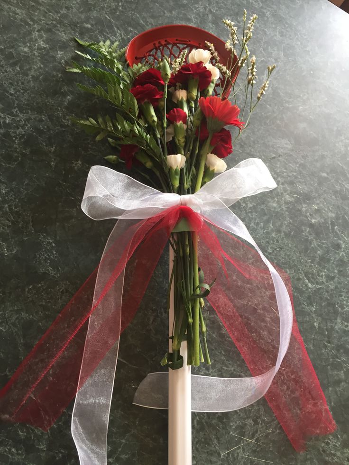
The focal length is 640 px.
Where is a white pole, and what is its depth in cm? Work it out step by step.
Location: (179, 402)
Edges: (170, 246), (181, 464)
Size in the image = √((181 − 170)² + (464 − 246)²) = 218 px
Actual size ≈ 26.8 cm
Depth = focal length × actual size / size in the image = 640 × 26.8 / 218 = 78.7 cm
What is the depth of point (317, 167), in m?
0.999
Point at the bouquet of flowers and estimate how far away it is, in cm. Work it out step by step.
Location: (176, 143)
Edges: (164, 55), (190, 362)
Size in the image = √((190 − 164)² + (362 − 55)²) = 308 px
Actual size ≈ 40.3 cm
Depth = focal length × actual size / size in the image = 640 × 40.3 / 308 = 83.7 cm
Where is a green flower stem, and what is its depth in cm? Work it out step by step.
Location: (196, 304)
Edges: (194, 232), (197, 365)
Size in the image = √((197 − 194)² + (365 − 232)²) = 133 px
Actual size ≈ 16.6 cm
Depth = focal length × actual size / size in the image = 640 × 16.6 / 133 = 79.9 cm
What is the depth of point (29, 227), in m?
0.874
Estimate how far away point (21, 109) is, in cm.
91.9
